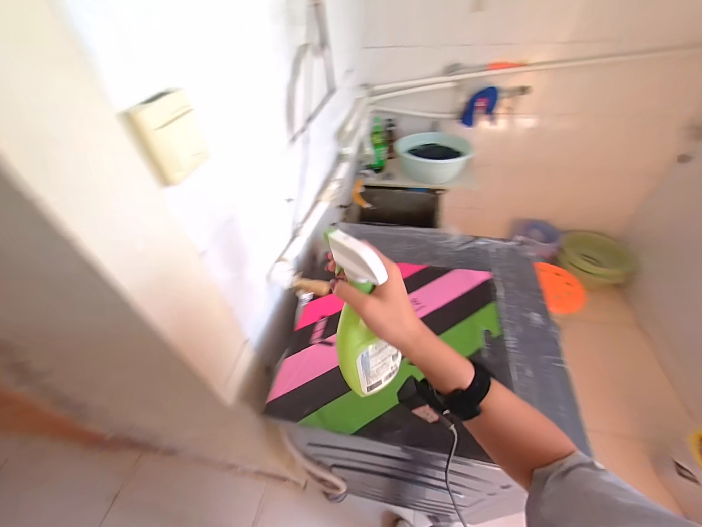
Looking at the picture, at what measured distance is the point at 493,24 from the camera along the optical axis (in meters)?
1.25

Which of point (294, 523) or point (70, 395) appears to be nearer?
point (70, 395)

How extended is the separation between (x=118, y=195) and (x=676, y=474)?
1788 mm

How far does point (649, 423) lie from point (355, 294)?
60.37 inches

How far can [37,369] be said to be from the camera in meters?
0.86

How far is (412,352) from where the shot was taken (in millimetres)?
299

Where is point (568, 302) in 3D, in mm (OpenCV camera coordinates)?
(1032, 187, 1405)

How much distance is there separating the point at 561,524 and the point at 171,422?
4.408ft

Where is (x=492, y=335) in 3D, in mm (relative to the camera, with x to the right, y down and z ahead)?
(304, 154, 638)

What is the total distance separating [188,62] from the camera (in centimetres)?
48.4

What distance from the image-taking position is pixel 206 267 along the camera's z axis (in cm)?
47.7

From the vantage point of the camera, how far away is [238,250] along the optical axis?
0.57m

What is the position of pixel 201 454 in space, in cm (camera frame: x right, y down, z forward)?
(-58.4, 74.8, 116.3)

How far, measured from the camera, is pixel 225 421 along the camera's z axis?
3.985 feet

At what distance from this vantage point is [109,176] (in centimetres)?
29.9

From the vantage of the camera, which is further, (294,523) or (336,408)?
(294,523)

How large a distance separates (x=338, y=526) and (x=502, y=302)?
1.04 metres

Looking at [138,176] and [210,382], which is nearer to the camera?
[138,176]

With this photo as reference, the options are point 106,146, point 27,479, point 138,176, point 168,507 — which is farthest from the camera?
point 27,479

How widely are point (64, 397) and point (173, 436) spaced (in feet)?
1.31

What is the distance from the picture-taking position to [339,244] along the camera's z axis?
1.007 feet

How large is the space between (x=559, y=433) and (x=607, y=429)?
1.40 m

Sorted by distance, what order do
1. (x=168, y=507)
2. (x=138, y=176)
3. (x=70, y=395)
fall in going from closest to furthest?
(x=138, y=176)
(x=70, y=395)
(x=168, y=507)
